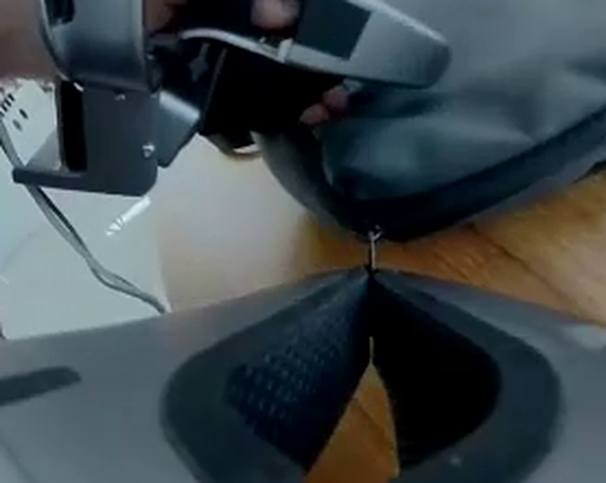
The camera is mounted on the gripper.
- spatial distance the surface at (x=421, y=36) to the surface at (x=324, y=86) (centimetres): 5.7
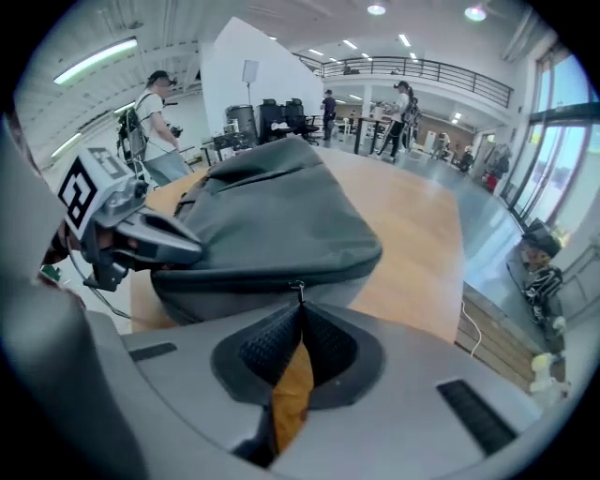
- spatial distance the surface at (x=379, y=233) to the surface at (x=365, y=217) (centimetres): 5.7
